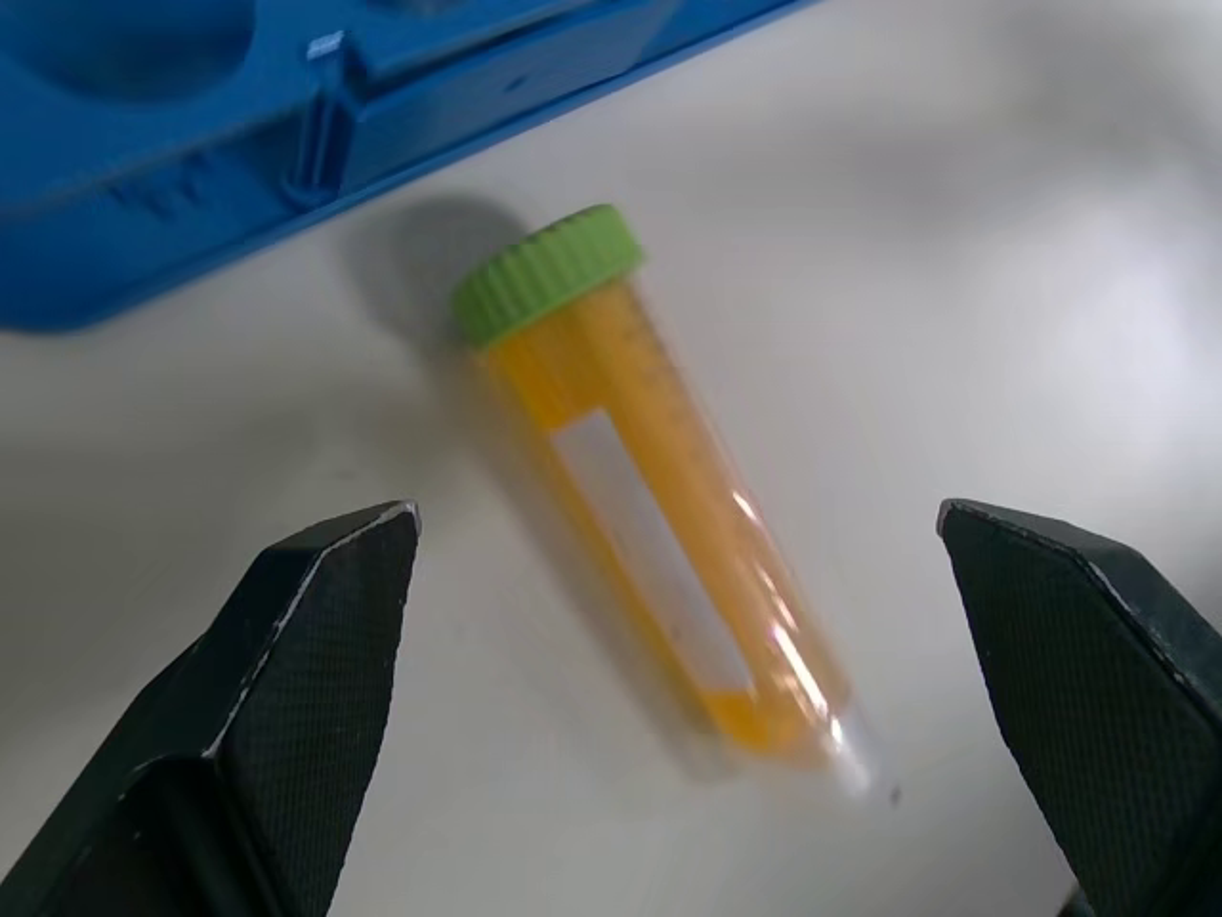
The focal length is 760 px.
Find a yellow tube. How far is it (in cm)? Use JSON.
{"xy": [659, 497], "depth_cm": 14.3}
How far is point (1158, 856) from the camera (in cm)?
6.2
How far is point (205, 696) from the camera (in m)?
0.060
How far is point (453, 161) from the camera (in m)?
0.149
